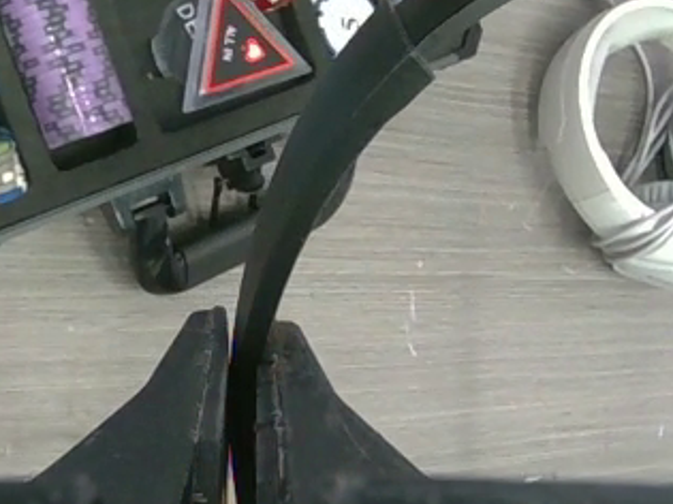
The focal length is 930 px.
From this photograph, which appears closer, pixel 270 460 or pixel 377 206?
pixel 270 460

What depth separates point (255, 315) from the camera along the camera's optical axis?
117mm

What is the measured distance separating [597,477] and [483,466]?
0.108 m

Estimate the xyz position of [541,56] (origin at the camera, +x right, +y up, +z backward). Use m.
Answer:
(0.136, 0.132, -0.631)

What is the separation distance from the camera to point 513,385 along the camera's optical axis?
60.5cm

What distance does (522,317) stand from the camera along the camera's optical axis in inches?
24.10

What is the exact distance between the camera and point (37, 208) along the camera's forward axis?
1.222 feet

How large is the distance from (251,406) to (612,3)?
2.062ft

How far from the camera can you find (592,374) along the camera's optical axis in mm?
650

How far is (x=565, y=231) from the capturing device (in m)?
0.639

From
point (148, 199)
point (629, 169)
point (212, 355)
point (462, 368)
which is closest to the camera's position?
point (212, 355)

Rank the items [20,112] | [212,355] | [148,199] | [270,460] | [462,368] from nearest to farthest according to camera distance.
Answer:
[270,460] → [212,355] → [20,112] → [148,199] → [462,368]

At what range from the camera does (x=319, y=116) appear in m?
0.110

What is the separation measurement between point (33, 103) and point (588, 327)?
0.422 meters

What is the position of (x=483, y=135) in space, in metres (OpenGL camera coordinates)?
(0.092, 0.074, -0.596)

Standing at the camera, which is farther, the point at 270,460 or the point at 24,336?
the point at 24,336

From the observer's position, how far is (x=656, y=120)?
673mm

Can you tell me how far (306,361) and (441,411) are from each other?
45.8 centimetres

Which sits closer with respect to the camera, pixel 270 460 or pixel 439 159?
pixel 270 460

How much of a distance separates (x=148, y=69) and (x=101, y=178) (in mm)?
61

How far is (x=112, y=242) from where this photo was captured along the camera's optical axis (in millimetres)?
445

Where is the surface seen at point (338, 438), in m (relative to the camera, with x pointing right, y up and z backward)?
(0.000, -0.019, -0.095)
